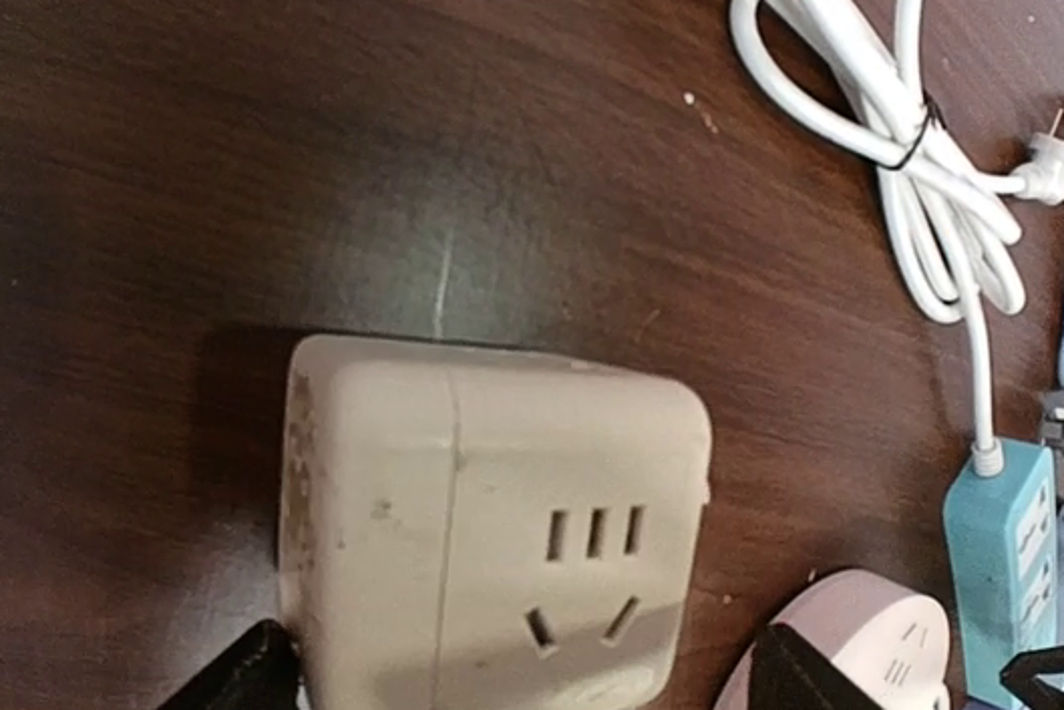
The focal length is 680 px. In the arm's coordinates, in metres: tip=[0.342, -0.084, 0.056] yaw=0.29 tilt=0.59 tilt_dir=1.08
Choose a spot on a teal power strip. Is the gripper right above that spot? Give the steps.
Teal power strip: pixel (1002, 534)
Spot straight below the gripper: (523, 665)
Offset right in the image: about 0.213 m
Offset up in the image: about -0.033 m (measured parallel to the ground, though from here the point appears above the landing spot)
Image right, in the arm's axes = (cos(yaw), sin(yaw)) = (cos(0.29), sin(0.29)) = (0.958, 0.286)
Image up, in the arm's axes = (-sin(yaw), cos(yaw)) = (-0.286, 0.958)
Move = offset right * image right + offset up * image up = 0.213 * (0.958, 0.286) + (-0.033) * (-0.286, 0.958) = (0.213, 0.029) m
Target = tip + move = (0.342, -0.084) + (0.213, 0.029) = (0.555, -0.055) m
Distance to move = sqrt(0.213^2 + 0.029^2) = 0.215 m
Lined up (within 0.02 m)? 0.215 >= 0.02, so no
